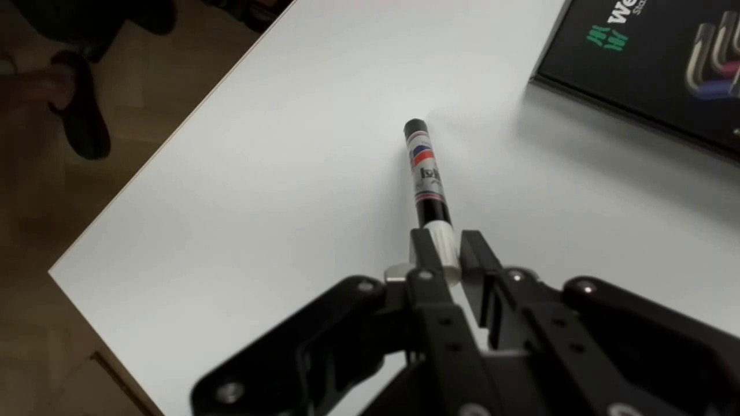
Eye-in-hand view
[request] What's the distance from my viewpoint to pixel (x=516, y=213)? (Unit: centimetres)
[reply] Around 29.6 centimetres.
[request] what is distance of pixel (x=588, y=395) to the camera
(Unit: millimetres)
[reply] Around 73 millimetres.
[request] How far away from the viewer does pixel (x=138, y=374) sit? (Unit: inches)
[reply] Around 15.5 inches.
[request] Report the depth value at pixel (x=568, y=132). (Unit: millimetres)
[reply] Around 280 millimetres.
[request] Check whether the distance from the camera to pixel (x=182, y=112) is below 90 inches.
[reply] Yes.
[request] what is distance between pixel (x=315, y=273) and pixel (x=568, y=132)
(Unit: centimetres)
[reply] Around 21.0 centimetres.
